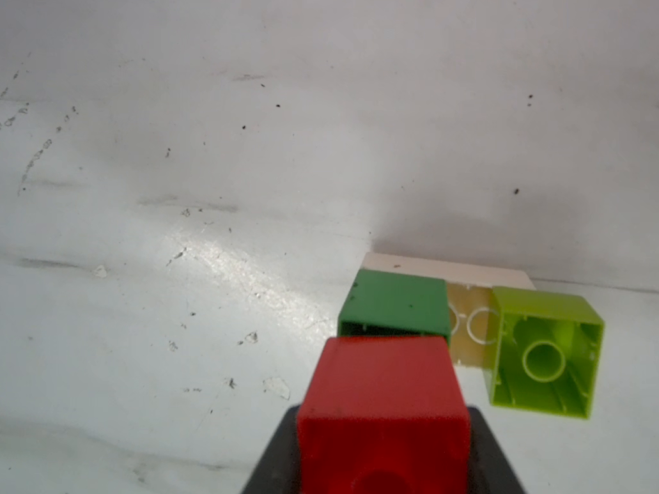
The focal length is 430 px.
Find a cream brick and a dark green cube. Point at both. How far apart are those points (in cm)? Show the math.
Cream brick: at (417, 263), depth: about 17.2 cm
Dark green cube: at (392, 306), depth: about 13.4 cm
Offset in the image plane: about 1.3 cm
Depth offset = 17.2 - 13.4 = 3.8 cm
Straight-line distance = sqrt(offset in the image plane^2 + depth offset^2) = sqrt(1.3^2 + 3.8^2) = 4.0 cm
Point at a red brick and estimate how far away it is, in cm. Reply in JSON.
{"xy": [381, 422], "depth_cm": 7.8}
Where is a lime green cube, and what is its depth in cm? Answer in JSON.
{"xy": [549, 351], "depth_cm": 14.0}
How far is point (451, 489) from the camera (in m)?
0.08
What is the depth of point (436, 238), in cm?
17.5
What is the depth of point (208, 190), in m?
0.18
